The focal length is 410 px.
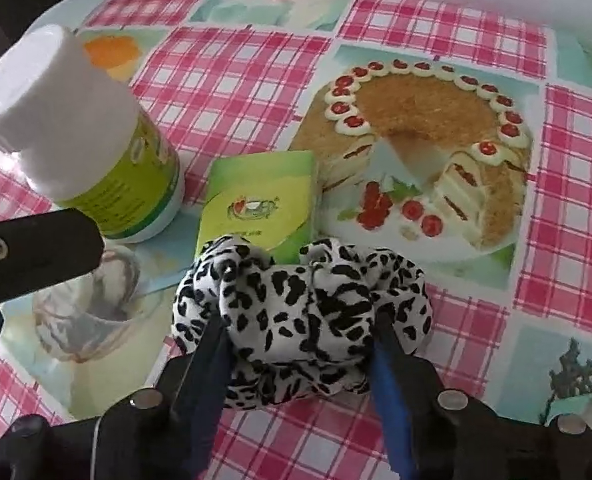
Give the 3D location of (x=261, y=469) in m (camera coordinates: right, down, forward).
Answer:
(-0.013, 0.085, 0.134)

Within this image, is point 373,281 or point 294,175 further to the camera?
point 294,175

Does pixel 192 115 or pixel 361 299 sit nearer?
pixel 361 299

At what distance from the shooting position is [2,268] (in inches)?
2.82

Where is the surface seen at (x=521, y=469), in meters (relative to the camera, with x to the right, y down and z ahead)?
(0.045, 0.047, 0.064)

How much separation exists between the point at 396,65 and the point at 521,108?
6.9cm

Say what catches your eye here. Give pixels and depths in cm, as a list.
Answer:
- small green packet [260,199]: 15.6 cm
- white-capped bottle [74,125]: 12.3 cm
- leopard-print scrunchie [306,312]: 11.5 cm

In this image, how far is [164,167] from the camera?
0.169 metres

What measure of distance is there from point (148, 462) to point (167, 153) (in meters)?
0.138

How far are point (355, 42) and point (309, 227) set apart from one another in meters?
0.127

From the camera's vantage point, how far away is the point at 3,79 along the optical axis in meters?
0.111

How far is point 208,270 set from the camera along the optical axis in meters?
0.126

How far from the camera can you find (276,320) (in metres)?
0.116

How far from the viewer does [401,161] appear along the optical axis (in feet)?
0.578

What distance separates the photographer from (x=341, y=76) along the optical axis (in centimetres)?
20.1

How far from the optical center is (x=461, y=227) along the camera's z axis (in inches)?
6.18

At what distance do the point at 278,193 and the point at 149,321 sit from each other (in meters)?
0.081

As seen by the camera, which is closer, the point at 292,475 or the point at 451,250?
the point at 292,475
